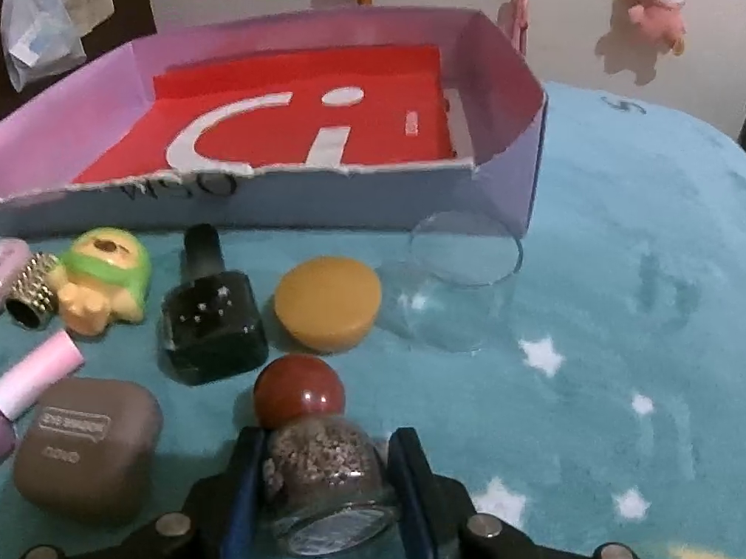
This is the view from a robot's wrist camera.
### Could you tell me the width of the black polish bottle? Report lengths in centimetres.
3.4 cm

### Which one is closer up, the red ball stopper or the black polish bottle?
the red ball stopper

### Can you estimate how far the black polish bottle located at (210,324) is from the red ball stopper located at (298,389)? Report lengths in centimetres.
4.5 cm

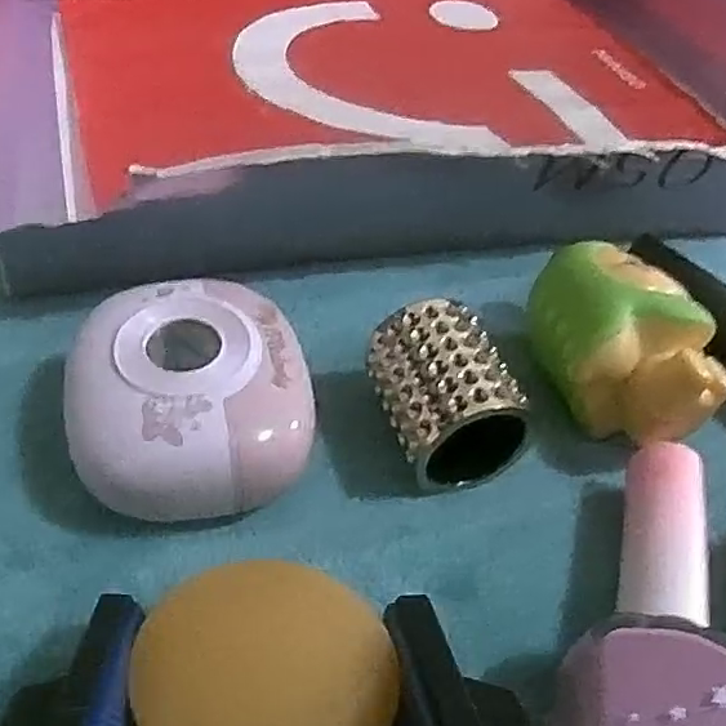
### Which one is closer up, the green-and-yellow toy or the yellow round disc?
the yellow round disc

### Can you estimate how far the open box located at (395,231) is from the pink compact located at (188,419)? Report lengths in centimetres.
8.2 cm

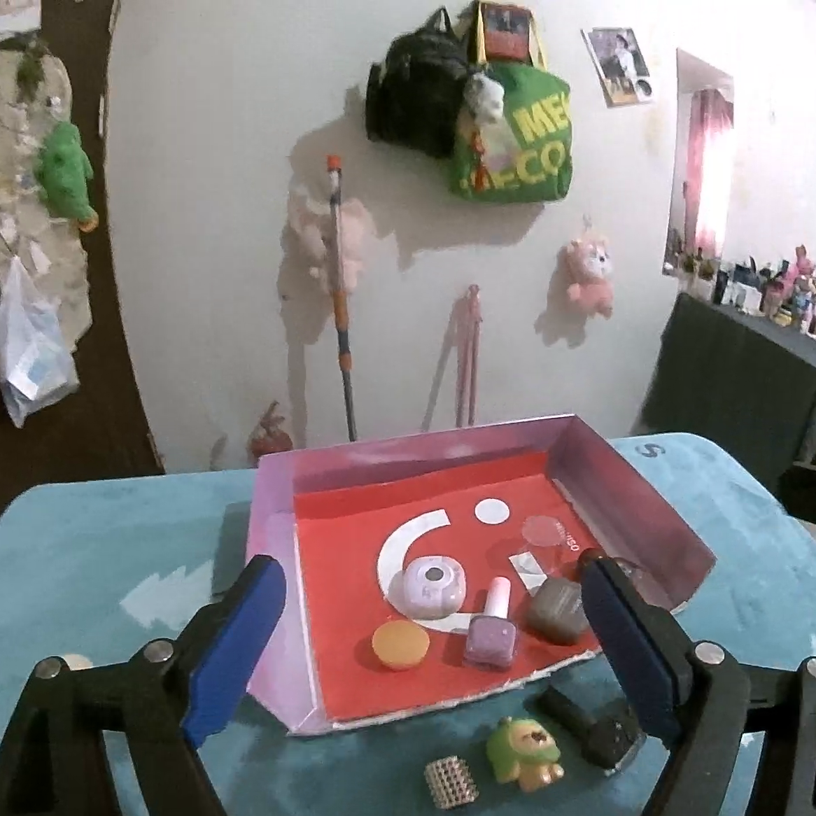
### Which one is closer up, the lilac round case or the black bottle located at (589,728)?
the black bottle

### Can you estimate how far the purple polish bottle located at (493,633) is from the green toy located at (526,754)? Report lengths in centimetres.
9.1 cm

